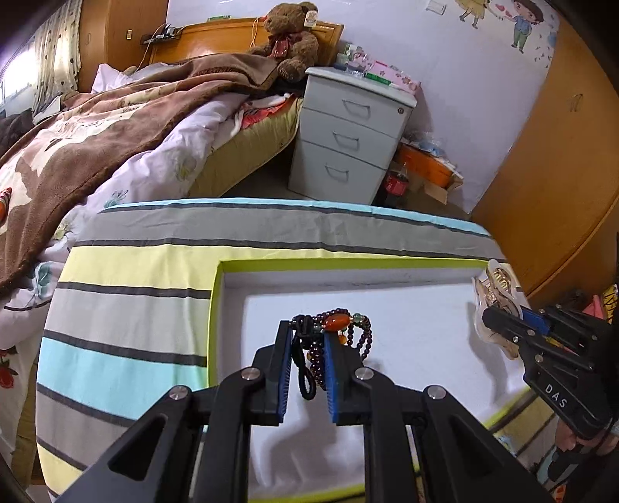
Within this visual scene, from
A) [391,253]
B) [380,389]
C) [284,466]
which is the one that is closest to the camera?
[380,389]

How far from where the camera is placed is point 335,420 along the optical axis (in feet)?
0.201

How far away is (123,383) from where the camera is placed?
0.374 feet

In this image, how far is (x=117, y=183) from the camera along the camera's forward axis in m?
0.299

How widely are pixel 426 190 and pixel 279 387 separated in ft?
3.781

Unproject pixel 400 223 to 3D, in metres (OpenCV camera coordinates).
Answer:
(0.113, -0.051, 0.266)

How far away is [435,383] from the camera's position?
15.6cm

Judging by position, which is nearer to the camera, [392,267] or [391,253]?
[392,267]

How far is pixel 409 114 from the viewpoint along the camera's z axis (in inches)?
25.45

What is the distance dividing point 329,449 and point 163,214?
251 mm

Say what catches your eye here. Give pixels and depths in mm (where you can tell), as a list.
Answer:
- clip (499, 298): 148 mm
- dark beaded bracelet (341, 333)
- wooden wardrobe (561, 163)
- brown blanket (97, 128)
- striped cloth-covered table (128, 294): 154 mm

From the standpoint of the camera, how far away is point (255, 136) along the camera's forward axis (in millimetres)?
663

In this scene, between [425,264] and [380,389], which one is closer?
[380,389]

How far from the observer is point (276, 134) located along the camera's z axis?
745mm

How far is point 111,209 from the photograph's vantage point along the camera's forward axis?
202 mm

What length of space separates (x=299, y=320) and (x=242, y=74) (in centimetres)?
90.1

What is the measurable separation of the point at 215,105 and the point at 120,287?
1.892 feet

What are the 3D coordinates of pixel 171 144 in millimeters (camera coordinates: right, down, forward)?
(-270, -246, 378)
